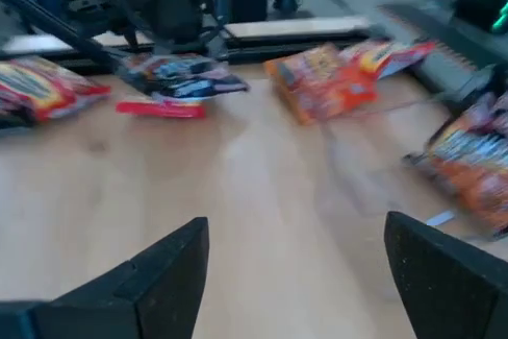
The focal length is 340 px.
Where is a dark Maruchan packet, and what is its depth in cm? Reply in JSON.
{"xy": [506, 156], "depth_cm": 31.8}
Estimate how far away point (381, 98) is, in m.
0.52
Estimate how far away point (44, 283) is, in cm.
28.9
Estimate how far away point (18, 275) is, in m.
0.29
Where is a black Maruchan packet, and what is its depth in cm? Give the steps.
Position in the image: (184, 76)
Edge pixels: (120, 76), (240, 78)
Size in the image = sqrt((240 - 120)^2 + (78 - 76)^2) = 120 px
Physical size ≈ 15.5 cm
Depth = focal length * physical size / size in the image = 340 * 15.5 / 120 = 43.9 cm
